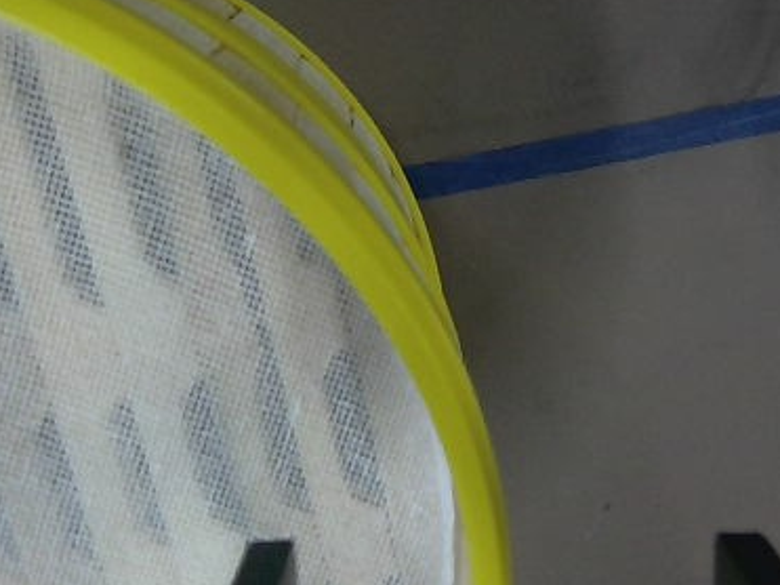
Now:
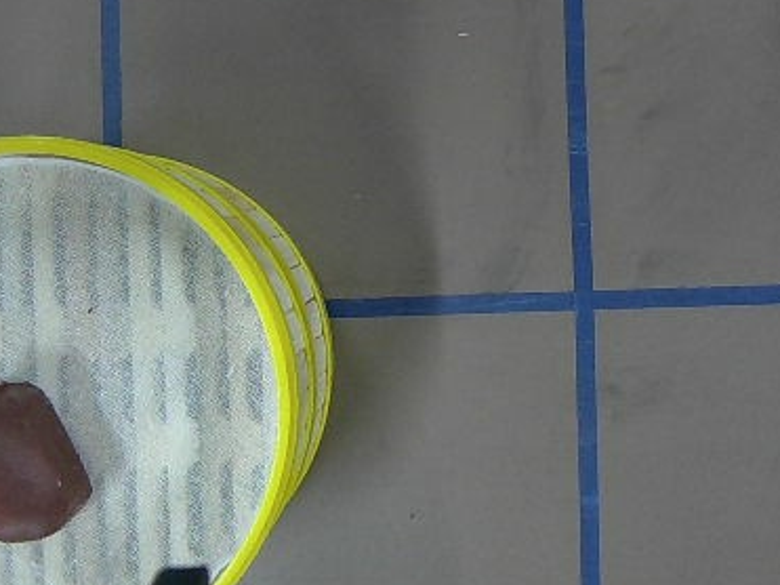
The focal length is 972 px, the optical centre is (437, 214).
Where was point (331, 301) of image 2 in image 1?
[416, 169]
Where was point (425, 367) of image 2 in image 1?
[606, 259]
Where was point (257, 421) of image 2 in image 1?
[374, 502]
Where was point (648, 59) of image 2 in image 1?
out of view
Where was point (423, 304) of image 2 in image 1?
[592, 146]
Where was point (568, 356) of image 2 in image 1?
out of view
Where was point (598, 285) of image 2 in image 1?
out of view
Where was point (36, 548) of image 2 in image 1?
out of view
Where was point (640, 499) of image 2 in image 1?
out of view
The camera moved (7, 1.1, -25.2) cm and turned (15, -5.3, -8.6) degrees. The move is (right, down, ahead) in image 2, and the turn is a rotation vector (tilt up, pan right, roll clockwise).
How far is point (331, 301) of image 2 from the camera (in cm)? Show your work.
In image 1: (416, 169)
Lens distortion: small
With the camera's turn undone = (416, 169) rotated by (-15, 5.3, 8.6) degrees = (494, 430)
Parallax in x = 494 - 331 = 163 px
Pixels from centre = 494 - 437 = 57 px
Depth = (focal length * move right - pixels from centre * move ahead) / parallax = (972 * 7 - 57 * (-25.2)) / 163 = (6804 - (-1436.4)) / 163 = 8240.4 / 163 = 50.6 cm
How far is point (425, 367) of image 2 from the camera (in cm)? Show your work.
In image 1: (606, 259)
Lens distortion: small
With the camera's turn undone = (606, 259) rotated by (-15, 5.3, 8.6) degrees = (683, 561)
Parallax in x = 683 - 425 = 258 px
Pixels from centre = 683 - 437 = 246 px
Depth = (focal length * move right - pixels from centre * move ahead) / parallax = (972 * 7 - 246 * (-25.2)) / 258 = (6804 - (-6199.2)) / 258 = 13003.2 / 258 = 50.4 cm
